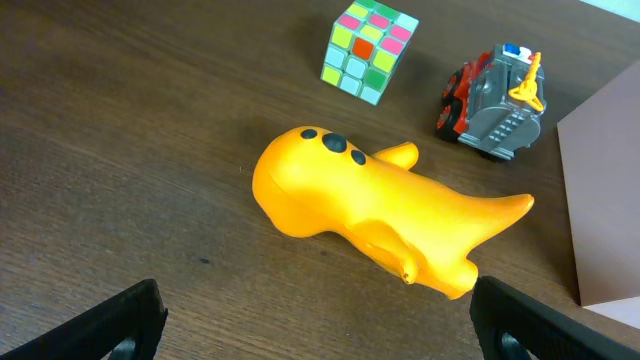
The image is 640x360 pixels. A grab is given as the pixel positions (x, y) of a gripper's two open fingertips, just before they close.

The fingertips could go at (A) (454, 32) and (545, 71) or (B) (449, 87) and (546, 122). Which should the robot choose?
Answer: B

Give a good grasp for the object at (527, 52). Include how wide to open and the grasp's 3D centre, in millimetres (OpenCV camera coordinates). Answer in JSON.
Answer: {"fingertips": [[451, 62], [548, 117]], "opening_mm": 86, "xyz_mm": [142, -73, 257]}

